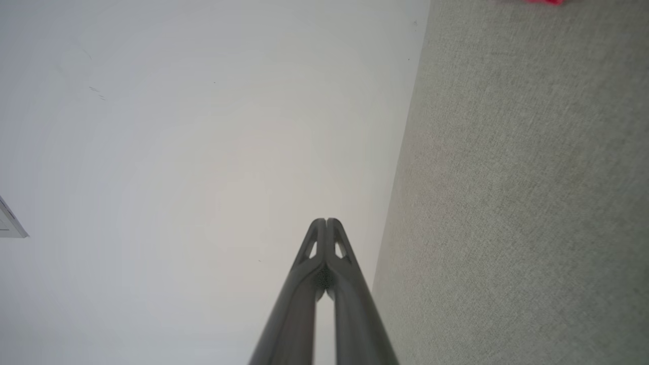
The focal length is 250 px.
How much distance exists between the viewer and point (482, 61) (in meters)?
0.195

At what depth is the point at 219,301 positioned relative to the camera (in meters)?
0.887

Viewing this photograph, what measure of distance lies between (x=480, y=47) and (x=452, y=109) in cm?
5.5

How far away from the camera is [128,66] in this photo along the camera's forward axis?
1.702ft

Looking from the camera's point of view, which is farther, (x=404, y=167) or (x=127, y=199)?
(x=127, y=199)

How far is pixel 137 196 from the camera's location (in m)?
0.678

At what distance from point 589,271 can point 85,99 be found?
2.739ft

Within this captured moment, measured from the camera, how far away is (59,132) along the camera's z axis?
0.584m

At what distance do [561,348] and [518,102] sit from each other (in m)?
0.145

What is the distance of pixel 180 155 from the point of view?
620mm

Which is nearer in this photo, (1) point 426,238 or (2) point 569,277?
(2) point 569,277

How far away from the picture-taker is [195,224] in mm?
719

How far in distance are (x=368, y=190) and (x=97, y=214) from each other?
2.382 ft

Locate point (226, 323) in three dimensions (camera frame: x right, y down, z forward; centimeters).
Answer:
(-37.5, 55.0, 95.5)

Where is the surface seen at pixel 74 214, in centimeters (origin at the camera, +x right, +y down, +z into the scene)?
(-65.5, 8.9, 63.2)

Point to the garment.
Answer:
(549, 0)

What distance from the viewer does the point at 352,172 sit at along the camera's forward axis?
0.659 metres

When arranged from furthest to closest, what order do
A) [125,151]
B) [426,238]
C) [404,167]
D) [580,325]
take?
[125,151] → [404,167] → [426,238] → [580,325]
